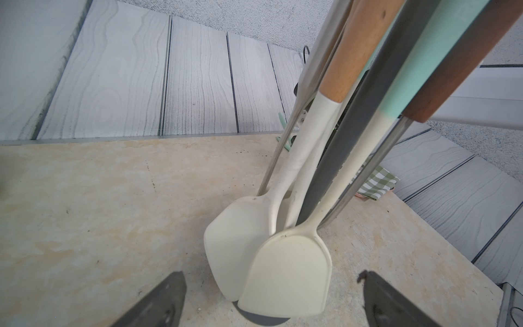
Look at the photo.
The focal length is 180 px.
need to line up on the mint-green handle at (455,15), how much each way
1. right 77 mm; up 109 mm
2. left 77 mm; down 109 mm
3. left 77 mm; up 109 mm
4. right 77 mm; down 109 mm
1
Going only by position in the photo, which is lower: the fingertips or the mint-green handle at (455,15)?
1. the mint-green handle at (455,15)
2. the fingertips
2
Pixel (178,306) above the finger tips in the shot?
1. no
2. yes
1
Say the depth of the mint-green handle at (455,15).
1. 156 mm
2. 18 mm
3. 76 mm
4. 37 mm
3
